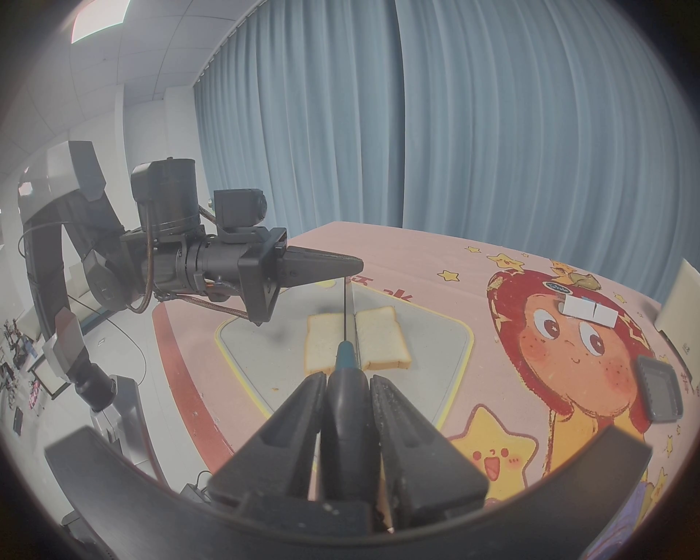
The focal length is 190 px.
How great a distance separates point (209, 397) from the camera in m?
0.134

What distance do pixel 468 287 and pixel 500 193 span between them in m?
0.747

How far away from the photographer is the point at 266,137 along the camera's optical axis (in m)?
1.276

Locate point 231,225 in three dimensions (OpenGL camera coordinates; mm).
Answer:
(-94, 43, -132)

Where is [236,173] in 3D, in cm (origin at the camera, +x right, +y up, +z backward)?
(-124.8, 118.5, -173.0)

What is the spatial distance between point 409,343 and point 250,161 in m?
2.082

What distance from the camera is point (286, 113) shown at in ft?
3.492

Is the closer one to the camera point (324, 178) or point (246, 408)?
point (246, 408)

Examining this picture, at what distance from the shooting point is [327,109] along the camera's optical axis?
0.909 meters

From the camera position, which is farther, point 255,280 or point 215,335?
point 215,335

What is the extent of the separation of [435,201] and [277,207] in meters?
1.355

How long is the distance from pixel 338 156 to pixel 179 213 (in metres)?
1.181

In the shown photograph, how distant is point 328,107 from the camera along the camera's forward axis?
0.893 metres

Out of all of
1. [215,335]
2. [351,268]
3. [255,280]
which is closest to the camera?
[255,280]

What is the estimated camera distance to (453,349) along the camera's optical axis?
0.556 feet

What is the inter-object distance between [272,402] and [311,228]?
4.857ft

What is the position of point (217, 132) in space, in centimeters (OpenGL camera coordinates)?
(-157.0, 176.3, -159.8)

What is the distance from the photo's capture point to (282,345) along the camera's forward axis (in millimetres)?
189

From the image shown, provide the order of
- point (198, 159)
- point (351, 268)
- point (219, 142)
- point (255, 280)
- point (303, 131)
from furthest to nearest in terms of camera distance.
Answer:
point (198, 159) > point (219, 142) > point (303, 131) > point (351, 268) > point (255, 280)

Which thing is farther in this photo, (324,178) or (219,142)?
(219,142)

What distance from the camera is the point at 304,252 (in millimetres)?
166

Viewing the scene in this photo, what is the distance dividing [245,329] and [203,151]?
10.767ft

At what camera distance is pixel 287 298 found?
10.42 inches
